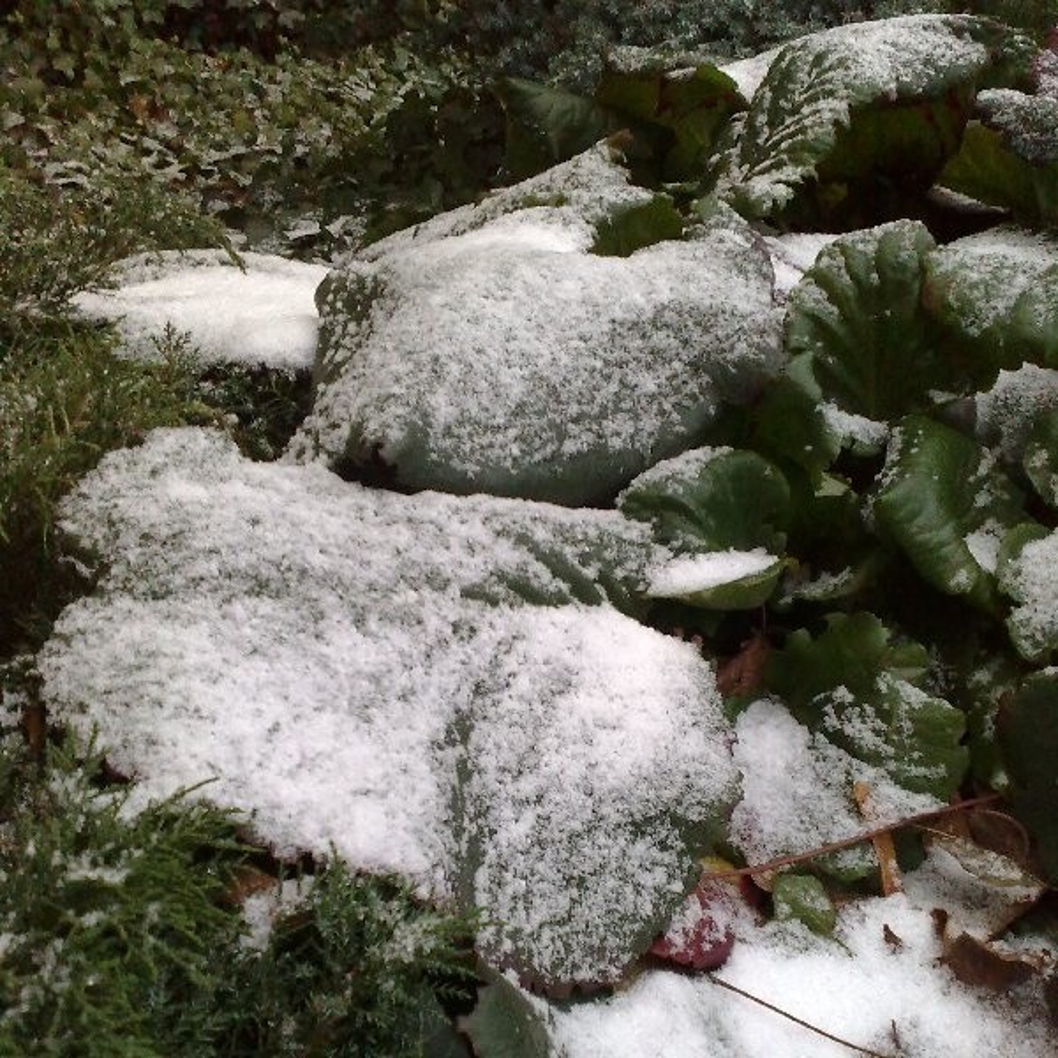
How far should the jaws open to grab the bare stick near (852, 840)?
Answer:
Somewhere near 0.3 cm.
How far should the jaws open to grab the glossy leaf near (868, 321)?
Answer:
Somewhere near 7.8 cm.
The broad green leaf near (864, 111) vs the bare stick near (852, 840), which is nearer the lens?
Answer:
It's the bare stick.
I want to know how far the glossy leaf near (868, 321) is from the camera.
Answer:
70.5 cm.
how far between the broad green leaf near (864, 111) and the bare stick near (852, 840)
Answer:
That's roughly 34.3 cm.
